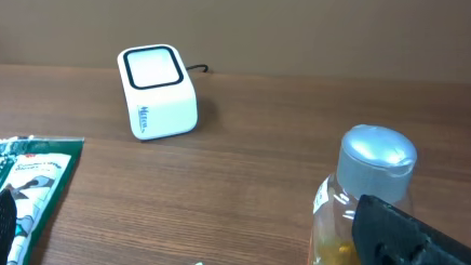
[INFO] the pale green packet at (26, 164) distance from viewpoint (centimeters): 38.9
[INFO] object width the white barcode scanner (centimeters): 8.5
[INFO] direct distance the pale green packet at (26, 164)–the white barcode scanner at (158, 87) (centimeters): 17.7
